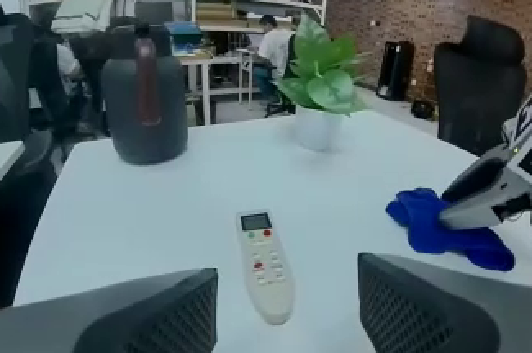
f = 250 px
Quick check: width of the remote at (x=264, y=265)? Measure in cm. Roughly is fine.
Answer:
About 4 cm.
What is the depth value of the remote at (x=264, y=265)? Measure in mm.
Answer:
About 220 mm.
